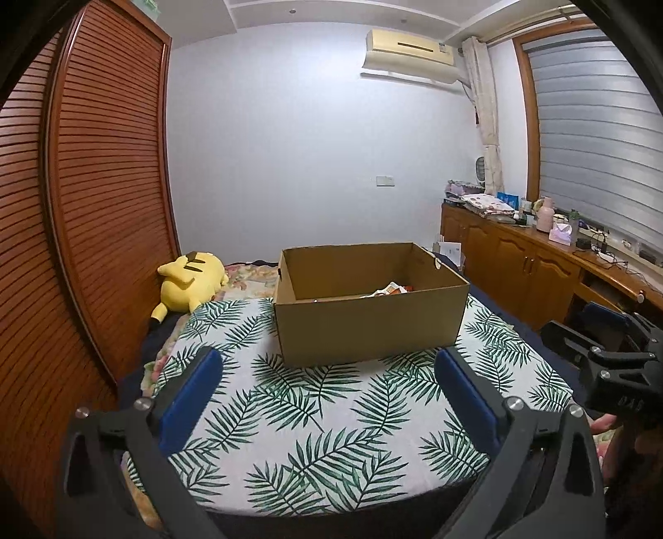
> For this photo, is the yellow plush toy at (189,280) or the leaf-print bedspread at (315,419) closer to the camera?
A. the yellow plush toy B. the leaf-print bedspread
B. the leaf-print bedspread
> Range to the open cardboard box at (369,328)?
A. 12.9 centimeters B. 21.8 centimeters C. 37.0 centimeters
C. 37.0 centimeters
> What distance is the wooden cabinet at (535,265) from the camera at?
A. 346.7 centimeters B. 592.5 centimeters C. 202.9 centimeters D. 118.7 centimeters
D. 118.7 centimeters
